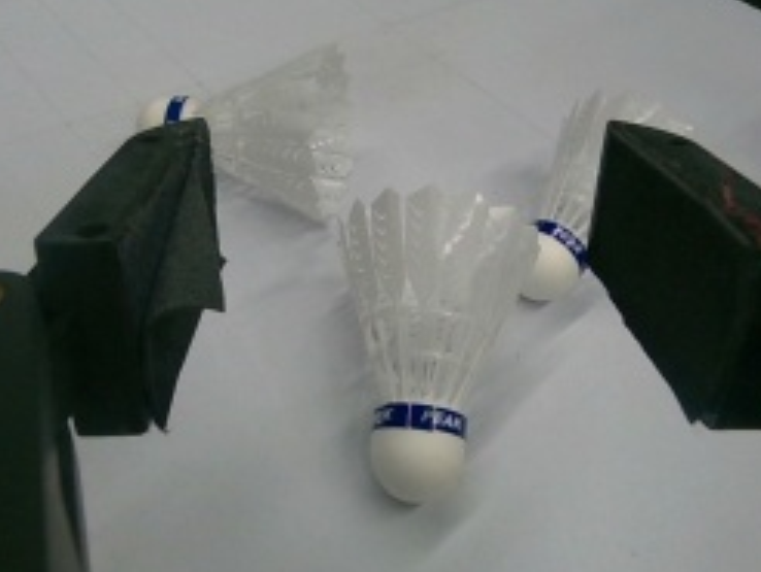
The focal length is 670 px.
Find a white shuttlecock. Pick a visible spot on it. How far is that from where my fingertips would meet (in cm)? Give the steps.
Where the fingertips would meet: at (402, 185), depth ≈ 10.8 cm
White shuttlecock: at (437, 251), depth ≈ 18.5 cm
Forward = object depth − fingertip depth = 18.5 − 10.8 = 7.7 cm
Right of the fingertips ≈ 1.3 cm
Down from the fingertips ≈ 1.5 cm
Distance = √(forward² + right² + down²) = √(7.7² + 1.3² + 1.5²) = 8.0 cm
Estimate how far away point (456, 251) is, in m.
0.185
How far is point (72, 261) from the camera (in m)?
0.074
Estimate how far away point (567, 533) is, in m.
0.184
